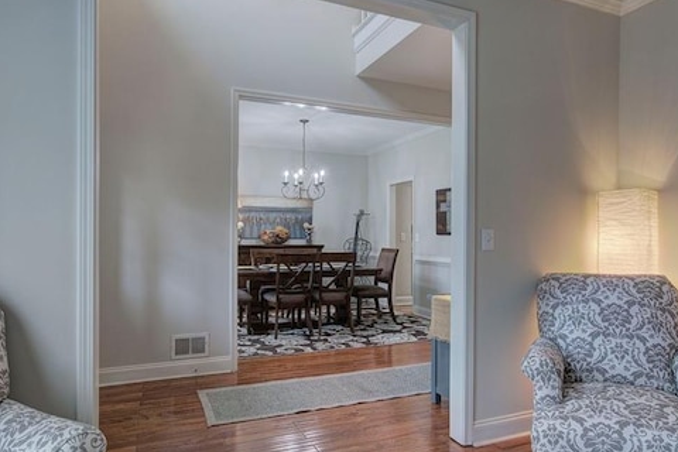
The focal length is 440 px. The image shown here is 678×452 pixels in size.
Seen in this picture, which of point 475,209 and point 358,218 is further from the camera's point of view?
point 358,218

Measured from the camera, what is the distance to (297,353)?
4.13 m

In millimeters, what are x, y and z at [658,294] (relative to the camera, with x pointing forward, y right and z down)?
(2188, 1576, 339)

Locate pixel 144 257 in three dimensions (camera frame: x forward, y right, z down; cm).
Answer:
(342, -150, 25)

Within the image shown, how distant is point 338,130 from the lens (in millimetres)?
6405

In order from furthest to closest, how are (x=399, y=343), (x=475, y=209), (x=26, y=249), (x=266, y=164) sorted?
(x=266, y=164)
(x=399, y=343)
(x=475, y=209)
(x=26, y=249)

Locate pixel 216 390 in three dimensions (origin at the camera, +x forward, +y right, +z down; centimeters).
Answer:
(316, -88, 119)

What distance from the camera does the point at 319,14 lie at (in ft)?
12.9

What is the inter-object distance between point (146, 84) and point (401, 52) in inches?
78.9

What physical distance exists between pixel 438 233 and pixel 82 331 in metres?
4.99

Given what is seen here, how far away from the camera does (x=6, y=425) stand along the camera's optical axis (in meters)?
1.20

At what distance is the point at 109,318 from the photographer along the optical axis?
10.8 feet

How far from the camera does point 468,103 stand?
94.9 inches

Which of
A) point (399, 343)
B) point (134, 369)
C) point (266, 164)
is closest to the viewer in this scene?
point (134, 369)

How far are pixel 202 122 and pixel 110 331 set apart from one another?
69.5 inches

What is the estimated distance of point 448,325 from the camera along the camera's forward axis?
2.80 meters

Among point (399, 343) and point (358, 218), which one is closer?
point (399, 343)

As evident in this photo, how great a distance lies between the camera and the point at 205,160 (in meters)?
3.63

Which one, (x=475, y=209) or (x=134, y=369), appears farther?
(x=134, y=369)

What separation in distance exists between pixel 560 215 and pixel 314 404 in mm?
1942

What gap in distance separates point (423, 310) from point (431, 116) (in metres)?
3.01

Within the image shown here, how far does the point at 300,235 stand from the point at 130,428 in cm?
540

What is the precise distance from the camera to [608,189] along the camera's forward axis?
9.33ft
